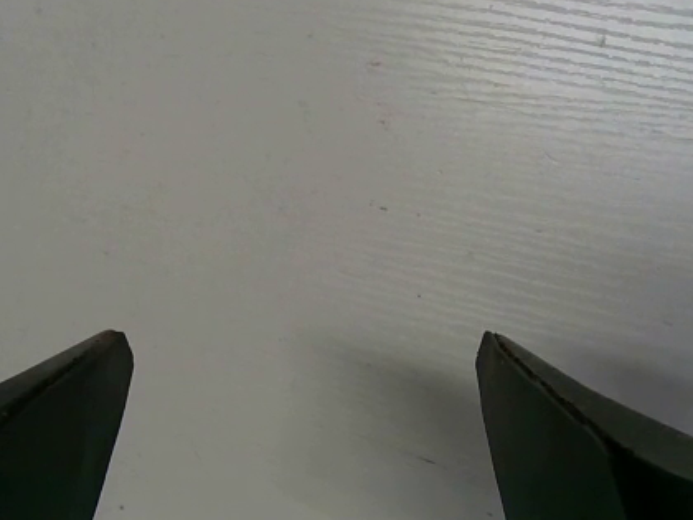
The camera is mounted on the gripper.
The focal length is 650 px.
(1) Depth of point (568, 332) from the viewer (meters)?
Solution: 0.216 m
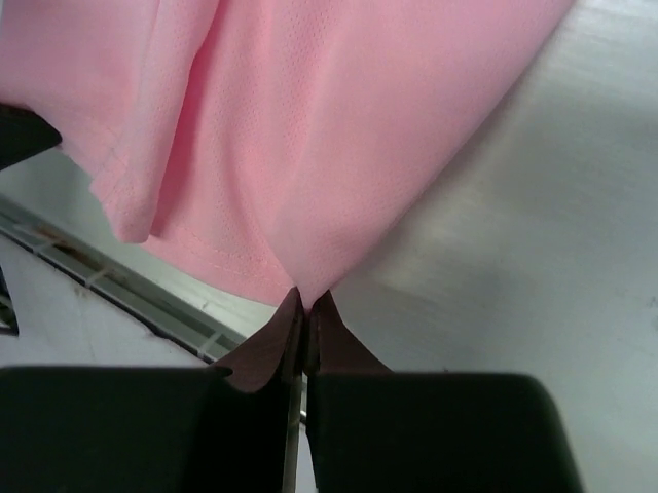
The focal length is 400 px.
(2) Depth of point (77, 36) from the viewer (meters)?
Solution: 0.156 m
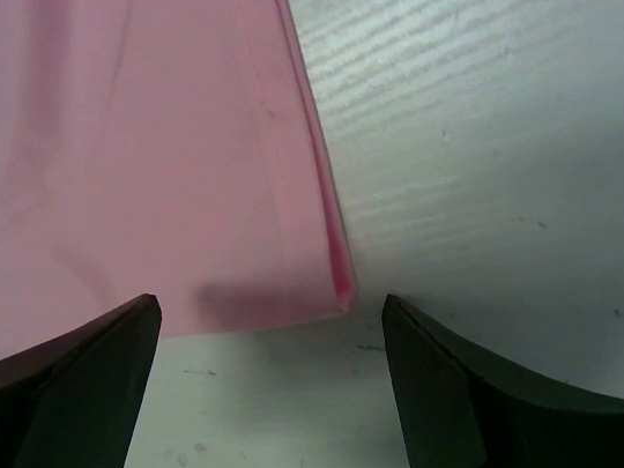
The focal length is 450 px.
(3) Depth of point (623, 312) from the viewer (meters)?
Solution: 0.128 m
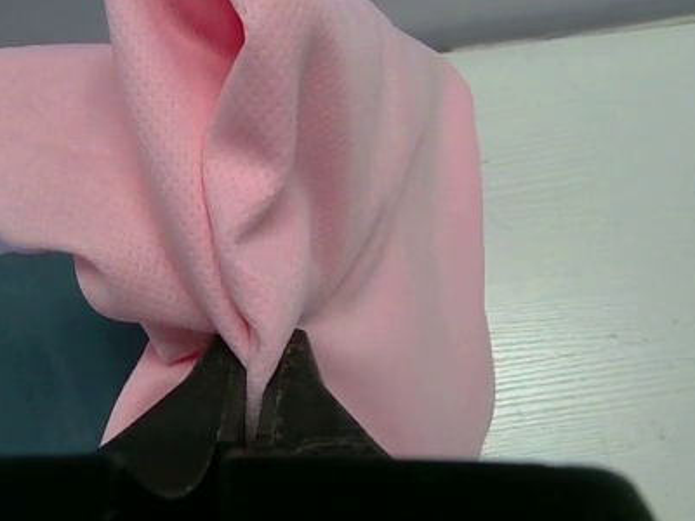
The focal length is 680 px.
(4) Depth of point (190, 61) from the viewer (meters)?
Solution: 0.114 m
